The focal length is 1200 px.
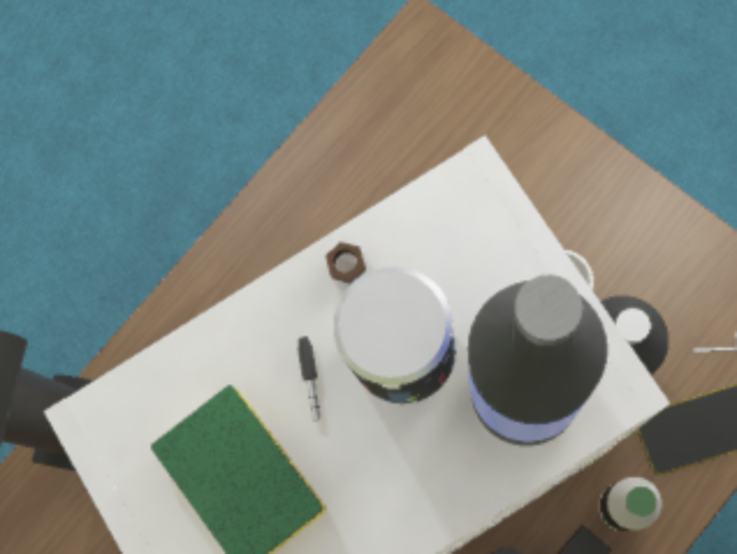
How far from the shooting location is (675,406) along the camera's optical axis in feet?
4.481

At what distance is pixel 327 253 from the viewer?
0.850 metres

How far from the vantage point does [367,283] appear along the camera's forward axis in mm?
744

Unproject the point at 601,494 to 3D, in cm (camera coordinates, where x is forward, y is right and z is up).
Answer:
(136.0, 26.6, -24.8)

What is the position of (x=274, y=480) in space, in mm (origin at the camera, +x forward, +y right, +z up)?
(806, -63, -137)

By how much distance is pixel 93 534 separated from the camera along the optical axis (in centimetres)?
140.5

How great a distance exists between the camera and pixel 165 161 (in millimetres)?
2346

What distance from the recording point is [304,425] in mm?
839

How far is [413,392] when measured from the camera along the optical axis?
781 millimetres

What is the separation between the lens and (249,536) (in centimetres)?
79.9

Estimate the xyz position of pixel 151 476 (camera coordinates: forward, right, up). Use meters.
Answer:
(0.841, -0.152, -0.140)

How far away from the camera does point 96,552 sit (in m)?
1.400
